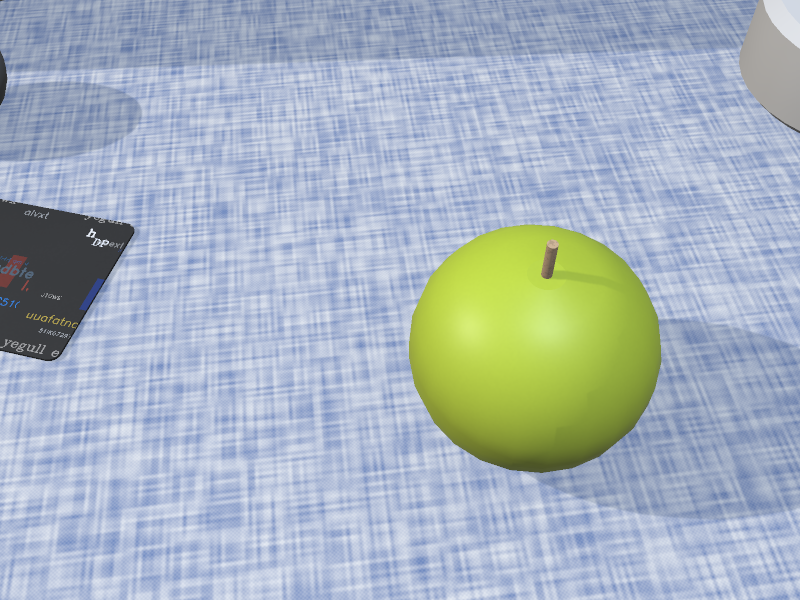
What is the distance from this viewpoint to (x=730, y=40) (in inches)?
13.05

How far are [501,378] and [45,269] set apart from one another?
155 mm

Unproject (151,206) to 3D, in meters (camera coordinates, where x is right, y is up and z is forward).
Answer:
(-0.082, 0.031, 0.279)

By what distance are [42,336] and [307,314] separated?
77mm

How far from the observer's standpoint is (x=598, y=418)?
0.607 feet

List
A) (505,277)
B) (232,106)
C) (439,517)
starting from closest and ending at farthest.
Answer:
(505,277) < (439,517) < (232,106)

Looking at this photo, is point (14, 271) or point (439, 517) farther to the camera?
point (14, 271)

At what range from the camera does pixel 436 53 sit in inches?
12.92

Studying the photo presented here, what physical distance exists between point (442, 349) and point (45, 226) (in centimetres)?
15.2

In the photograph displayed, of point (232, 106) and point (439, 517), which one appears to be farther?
point (232, 106)

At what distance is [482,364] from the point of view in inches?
7.24

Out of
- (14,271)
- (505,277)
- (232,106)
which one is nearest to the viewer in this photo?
(505,277)

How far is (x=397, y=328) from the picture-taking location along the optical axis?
248mm

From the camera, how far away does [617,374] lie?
0.18m

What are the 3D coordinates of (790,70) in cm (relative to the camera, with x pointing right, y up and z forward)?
(13.0, 7.7, 28.4)

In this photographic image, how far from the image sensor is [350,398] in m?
0.23

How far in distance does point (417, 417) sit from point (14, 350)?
4.61 inches

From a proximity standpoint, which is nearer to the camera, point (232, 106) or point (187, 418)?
point (187, 418)

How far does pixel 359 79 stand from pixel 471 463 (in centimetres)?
16.2

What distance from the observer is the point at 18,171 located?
0.952 feet

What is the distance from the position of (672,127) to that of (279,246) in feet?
0.48

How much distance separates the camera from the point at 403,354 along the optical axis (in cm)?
24.3

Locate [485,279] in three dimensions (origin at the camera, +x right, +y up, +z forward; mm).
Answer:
(19, 5, 190)
